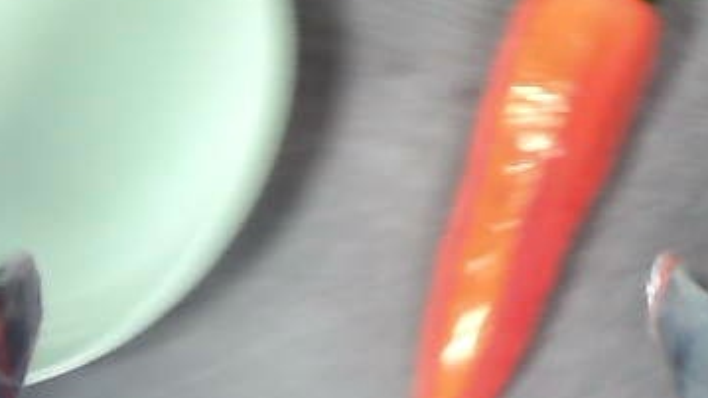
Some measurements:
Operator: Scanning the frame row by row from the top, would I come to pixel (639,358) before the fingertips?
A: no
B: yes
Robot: A
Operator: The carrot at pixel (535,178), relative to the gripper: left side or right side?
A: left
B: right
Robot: B
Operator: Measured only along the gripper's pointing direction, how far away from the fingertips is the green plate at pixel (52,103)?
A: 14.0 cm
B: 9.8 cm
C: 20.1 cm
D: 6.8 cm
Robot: C
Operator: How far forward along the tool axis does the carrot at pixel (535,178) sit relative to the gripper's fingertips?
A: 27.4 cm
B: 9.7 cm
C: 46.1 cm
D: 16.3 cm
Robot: B
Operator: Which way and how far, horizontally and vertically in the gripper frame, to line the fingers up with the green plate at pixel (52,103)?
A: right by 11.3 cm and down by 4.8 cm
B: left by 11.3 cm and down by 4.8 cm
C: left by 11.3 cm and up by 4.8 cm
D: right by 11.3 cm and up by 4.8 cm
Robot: B
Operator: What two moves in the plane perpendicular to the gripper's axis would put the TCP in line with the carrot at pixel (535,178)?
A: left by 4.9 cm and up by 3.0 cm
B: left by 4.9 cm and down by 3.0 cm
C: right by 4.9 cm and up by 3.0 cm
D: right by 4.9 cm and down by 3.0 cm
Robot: D
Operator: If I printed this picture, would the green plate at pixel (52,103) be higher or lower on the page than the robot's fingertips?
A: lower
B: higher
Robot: B
